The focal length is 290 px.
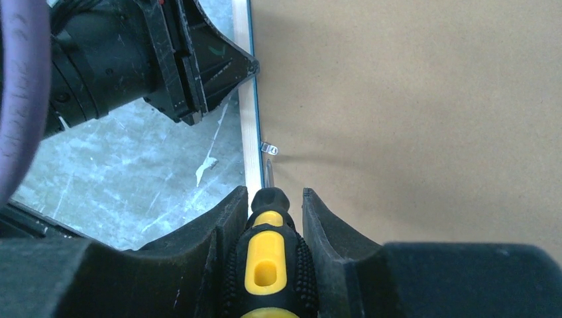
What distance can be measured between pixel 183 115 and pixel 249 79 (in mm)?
89

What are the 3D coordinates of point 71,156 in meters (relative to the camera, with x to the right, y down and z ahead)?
(-0.237, -0.002, 0.315)

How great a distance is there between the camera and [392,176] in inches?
10.24

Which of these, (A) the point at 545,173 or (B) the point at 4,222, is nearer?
(A) the point at 545,173

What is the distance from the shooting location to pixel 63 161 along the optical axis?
0.32 meters

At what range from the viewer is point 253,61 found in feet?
0.85

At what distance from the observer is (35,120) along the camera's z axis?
61mm

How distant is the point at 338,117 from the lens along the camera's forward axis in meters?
0.27

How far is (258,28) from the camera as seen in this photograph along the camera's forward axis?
0.927 ft

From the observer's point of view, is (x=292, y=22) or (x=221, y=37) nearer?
(x=221, y=37)

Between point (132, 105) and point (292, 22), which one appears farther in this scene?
point (132, 105)

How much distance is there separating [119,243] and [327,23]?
0.31 m

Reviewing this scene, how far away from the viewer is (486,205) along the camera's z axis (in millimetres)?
247

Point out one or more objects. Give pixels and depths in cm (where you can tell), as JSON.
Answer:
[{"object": "screwdriver", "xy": [268, 265]}, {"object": "small metal clip", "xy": [268, 148], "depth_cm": 28.2}]

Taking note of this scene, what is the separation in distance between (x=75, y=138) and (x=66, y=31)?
0.688 feet

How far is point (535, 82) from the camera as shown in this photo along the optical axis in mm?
242

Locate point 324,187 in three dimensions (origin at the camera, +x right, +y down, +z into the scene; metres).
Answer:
(0.036, 0.028, 0.275)

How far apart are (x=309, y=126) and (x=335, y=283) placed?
25.0 cm
